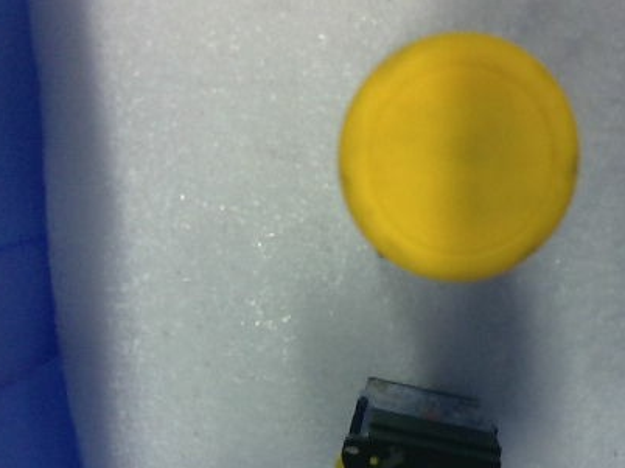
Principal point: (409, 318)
What would the coordinates of the yellow button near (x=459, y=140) be in the camera's reference frame (x right, y down, z forward), in centimetres?
Answer:
[0.8, -2.8, 11.2]
